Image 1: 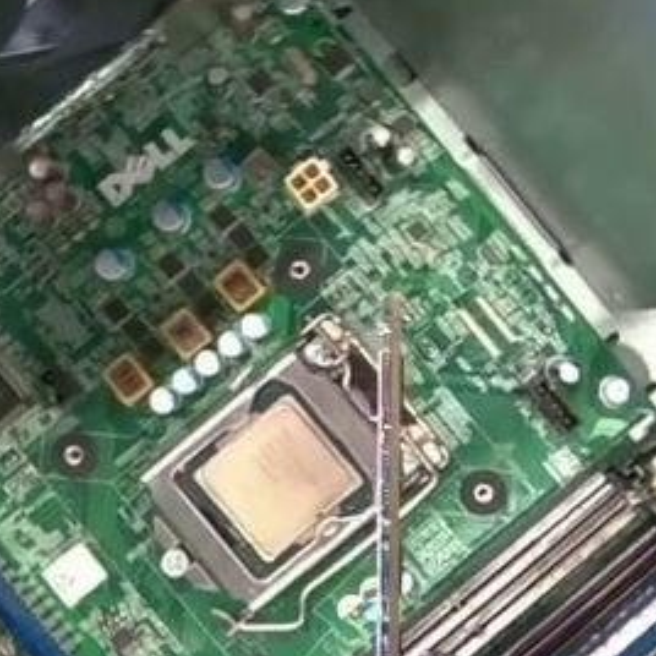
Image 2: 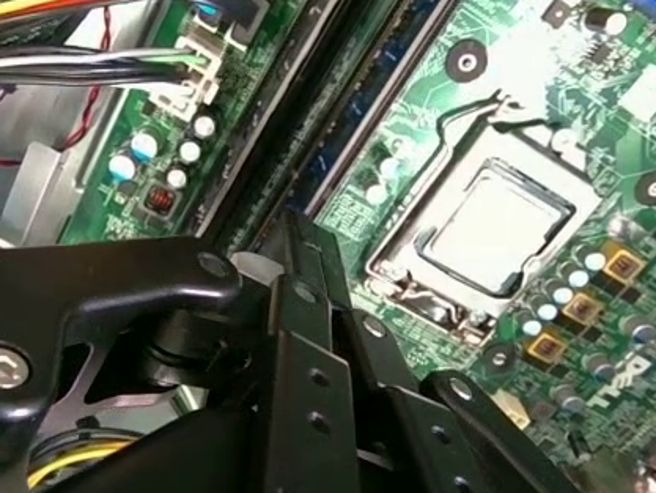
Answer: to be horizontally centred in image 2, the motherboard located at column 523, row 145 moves left.
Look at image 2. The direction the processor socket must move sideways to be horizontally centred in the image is left.
